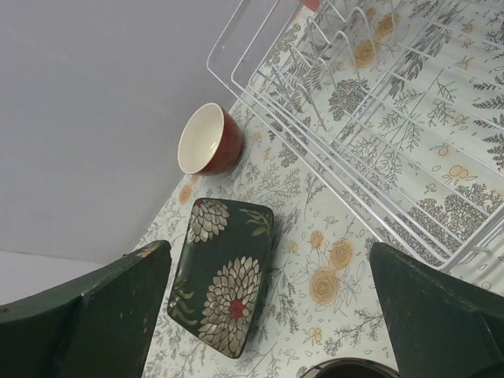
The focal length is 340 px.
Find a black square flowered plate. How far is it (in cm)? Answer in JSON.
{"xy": [222, 266], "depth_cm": 49.8}
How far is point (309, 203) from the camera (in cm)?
42.7
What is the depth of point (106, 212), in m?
0.670
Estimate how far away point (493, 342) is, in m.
0.068
